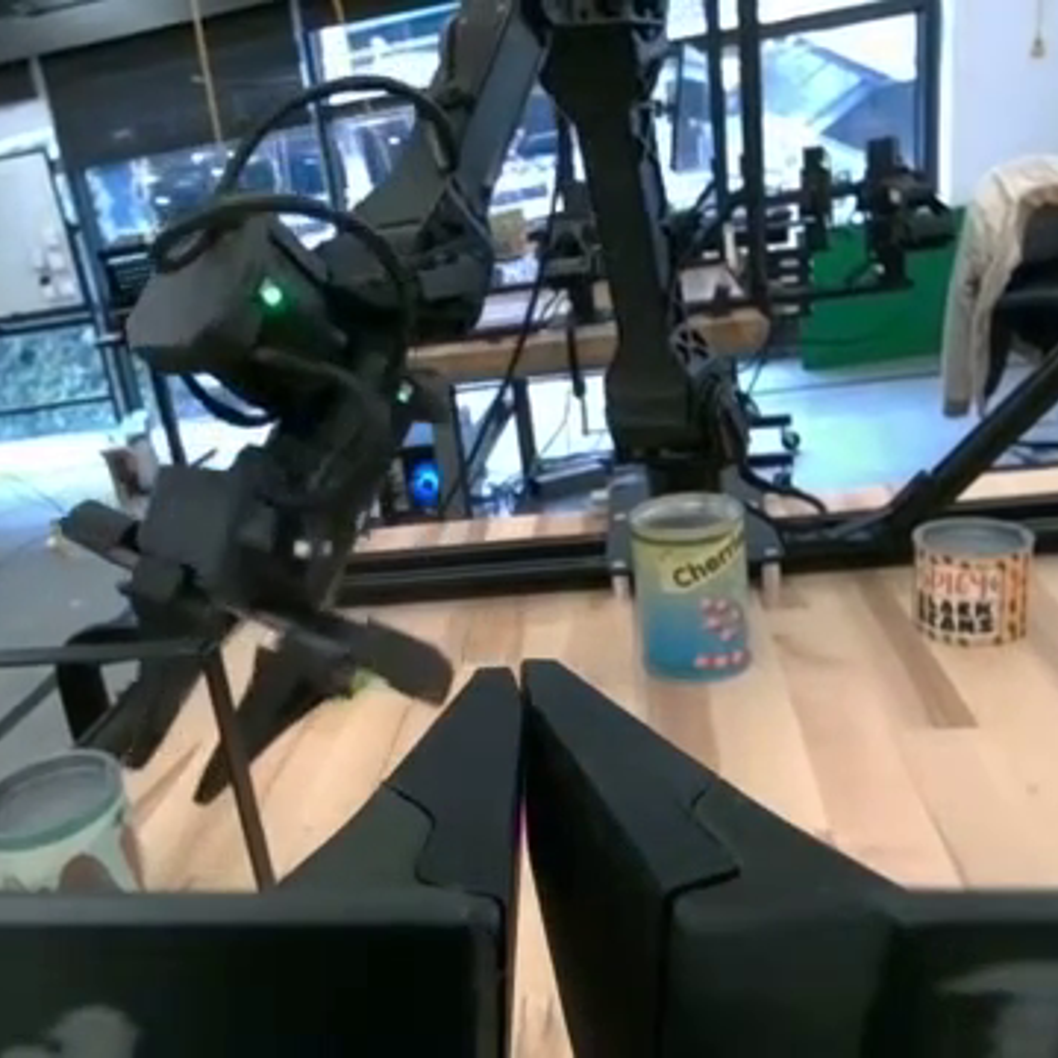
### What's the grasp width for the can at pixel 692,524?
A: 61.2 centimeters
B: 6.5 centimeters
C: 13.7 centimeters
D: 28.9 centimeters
B

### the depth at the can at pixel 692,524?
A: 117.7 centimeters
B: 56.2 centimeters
B

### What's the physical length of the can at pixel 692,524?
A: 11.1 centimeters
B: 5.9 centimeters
A

